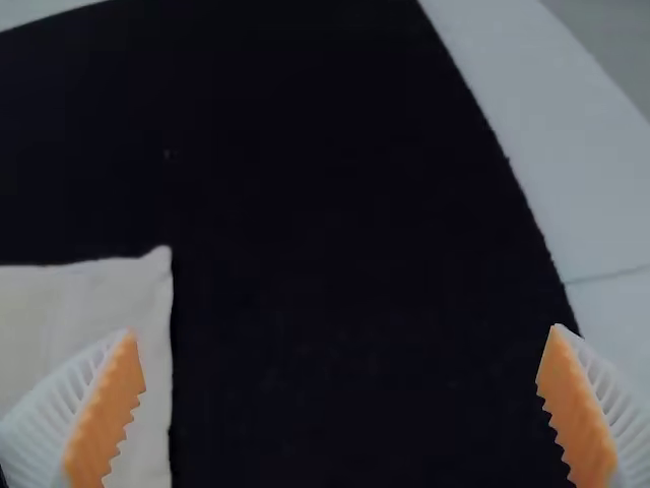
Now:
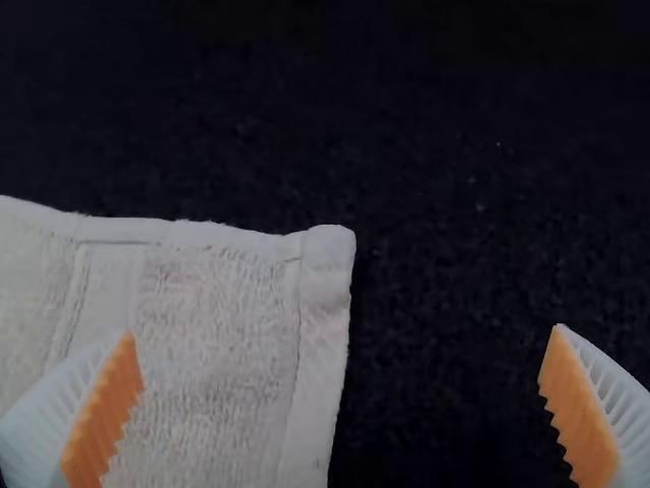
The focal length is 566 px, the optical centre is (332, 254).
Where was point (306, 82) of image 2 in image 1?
[149, 199]
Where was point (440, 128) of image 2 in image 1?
[210, 208]
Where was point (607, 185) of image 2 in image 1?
[295, 213]
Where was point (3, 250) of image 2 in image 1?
[13, 294]
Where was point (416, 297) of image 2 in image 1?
[202, 276]
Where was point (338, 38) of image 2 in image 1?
[163, 175]
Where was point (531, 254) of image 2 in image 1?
[253, 250]
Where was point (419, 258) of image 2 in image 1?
[202, 261]
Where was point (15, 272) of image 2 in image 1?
[22, 302]
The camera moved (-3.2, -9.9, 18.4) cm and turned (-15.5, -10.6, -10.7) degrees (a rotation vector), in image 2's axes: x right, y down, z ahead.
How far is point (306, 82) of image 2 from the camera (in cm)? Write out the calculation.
Match in image 1: (149, 199)
Lens distortion: too large to triangulate
Estimated depth ≈ 18.4 cm
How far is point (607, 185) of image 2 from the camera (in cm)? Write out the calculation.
Match in image 1: (295, 213)
Lens distortion: too large to triangulate
Estimated depth ≈ 15.9 cm
